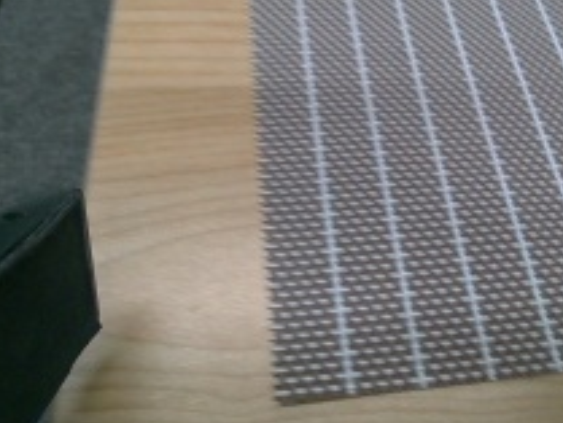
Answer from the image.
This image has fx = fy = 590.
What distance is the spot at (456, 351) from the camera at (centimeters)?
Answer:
10.5 centimeters
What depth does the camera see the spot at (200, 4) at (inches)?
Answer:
5.7 inches
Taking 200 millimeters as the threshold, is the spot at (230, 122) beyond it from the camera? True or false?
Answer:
false
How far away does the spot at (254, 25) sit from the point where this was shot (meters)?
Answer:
0.143 meters
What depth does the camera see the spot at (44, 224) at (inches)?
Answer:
3.1 inches
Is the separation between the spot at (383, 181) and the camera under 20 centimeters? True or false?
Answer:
true
